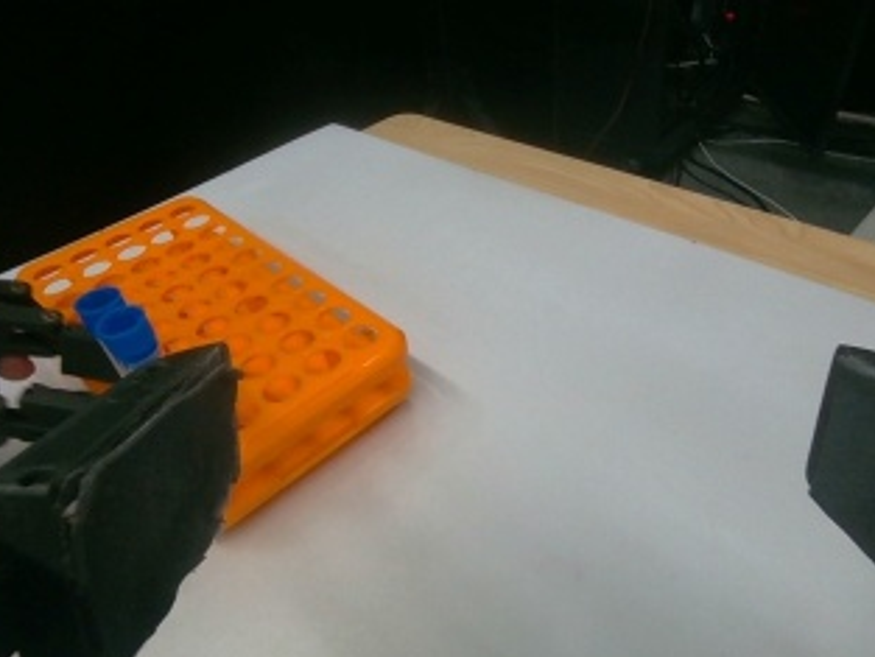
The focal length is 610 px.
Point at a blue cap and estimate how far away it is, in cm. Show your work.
Location: (127, 334)
Edge pixels: (106, 347), (148, 325)
Size in pixels = √((148 − 106)² + (347 − 325)²) = 47 px
True size ≈ 1.6 cm
Distance from the camera = focal length × true size ÷ size in pixels = 610 × 1.6 ÷ 47 = 20.8 cm
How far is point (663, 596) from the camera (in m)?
0.235
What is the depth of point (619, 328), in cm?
35.3
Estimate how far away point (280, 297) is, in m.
0.325
